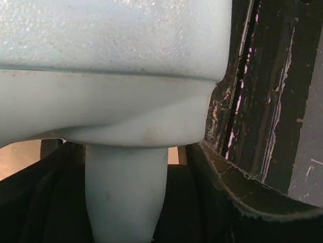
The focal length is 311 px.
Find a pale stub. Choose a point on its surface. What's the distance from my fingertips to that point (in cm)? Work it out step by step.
Where the fingertips would meet: pixel (136, 137), depth ≈ 14.8 cm
Pale stub: pixel (125, 198), depth ≈ 8.7 cm
Ahead = object depth - fingertip depth = 8.7 - 14.8 = -6.1 cm
Right of the fingertips ≈ 0.0 cm
Down from the fingertips ≈ 0.7 cm
Distance = sqrt(ahead^2 + right^2 + down^2) = sqrt((-6.1)^2 + 0.0^2 + 0.7^2) = 6.1 cm
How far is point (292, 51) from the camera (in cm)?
41.9
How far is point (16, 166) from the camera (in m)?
0.290
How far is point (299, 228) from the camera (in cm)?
4.1
